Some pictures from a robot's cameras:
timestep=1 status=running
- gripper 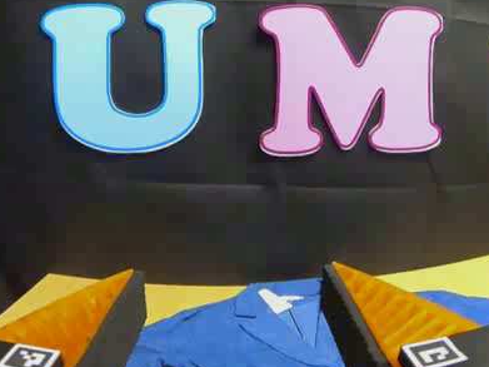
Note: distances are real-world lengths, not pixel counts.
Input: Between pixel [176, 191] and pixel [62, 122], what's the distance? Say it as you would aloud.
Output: twenty-four centimetres
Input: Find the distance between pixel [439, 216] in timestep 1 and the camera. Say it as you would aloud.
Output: seventy-three centimetres
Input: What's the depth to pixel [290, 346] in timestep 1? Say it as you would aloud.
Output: fifty-six centimetres
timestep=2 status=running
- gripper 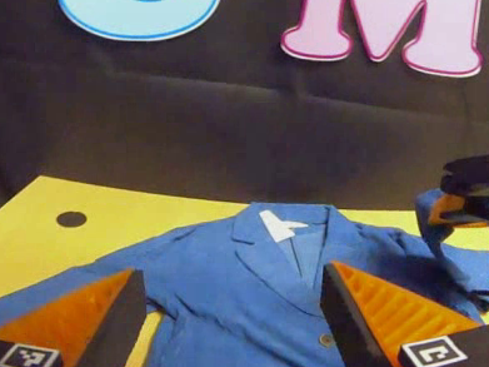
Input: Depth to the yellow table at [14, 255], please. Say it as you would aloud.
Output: fifty centimetres
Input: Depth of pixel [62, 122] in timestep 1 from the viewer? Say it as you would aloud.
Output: sixty-four centimetres
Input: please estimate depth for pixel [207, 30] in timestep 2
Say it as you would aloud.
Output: fifty-five centimetres
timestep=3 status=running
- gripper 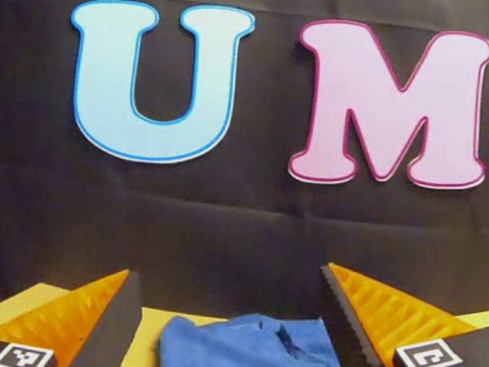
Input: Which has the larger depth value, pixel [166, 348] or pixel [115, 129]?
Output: pixel [115, 129]
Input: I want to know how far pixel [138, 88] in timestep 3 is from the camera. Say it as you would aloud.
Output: sixty-two centimetres
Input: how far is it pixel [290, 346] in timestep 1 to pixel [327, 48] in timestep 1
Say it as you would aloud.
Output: fifty-five centimetres
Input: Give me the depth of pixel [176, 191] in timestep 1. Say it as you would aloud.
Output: seventy centimetres
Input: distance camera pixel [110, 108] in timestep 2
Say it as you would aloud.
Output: sixty-three centimetres
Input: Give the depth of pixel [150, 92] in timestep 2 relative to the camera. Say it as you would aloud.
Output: sixty-one centimetres
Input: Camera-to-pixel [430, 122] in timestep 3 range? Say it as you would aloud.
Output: fifty-nine centimetres
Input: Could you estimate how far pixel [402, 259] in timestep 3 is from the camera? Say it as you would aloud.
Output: sixty-three centimetres
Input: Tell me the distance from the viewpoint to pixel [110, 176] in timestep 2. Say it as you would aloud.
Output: seventy-one centimetres
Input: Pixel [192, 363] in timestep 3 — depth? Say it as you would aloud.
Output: forty-eight centimetres
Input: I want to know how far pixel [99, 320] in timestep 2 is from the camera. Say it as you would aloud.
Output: eleven centimetres
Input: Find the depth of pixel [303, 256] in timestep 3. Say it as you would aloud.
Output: sixty-four centimetres
